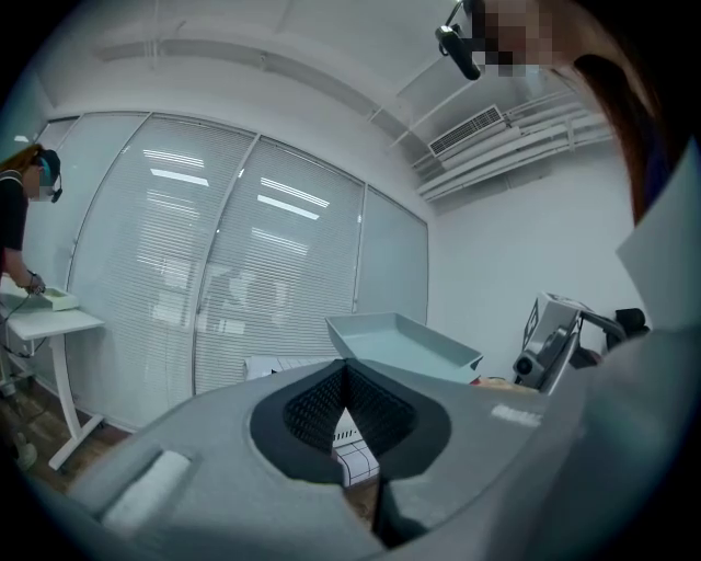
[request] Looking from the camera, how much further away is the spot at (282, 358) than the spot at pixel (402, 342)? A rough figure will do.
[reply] 637 mm
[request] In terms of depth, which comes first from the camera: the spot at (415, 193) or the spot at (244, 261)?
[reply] the spot at (244, 261)
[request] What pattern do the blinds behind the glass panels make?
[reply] Thin horizontal lines
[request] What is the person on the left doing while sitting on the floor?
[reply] The person on the left isn't sitting on the floor; they are standing at a white table.
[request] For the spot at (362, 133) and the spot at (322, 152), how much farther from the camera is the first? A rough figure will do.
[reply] 312 mm
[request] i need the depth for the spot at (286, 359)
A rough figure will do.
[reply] 919 mm
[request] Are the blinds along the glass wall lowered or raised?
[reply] Lowered
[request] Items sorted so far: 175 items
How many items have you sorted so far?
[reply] 175 items
